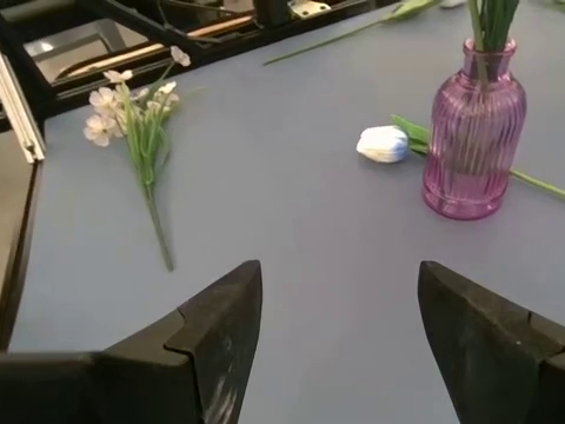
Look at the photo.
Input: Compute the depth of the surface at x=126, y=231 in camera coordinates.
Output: 14.0 in, roughly.
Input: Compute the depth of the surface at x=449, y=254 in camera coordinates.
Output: 10.7 in, roughly.
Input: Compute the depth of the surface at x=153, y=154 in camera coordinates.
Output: 16.5 in, roughly.
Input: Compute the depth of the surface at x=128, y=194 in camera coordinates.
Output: 15.4 in, roughly.
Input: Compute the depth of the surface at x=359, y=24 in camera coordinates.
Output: 22.2 in, roughly.
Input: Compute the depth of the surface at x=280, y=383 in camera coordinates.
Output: 9.2 in, roughly.
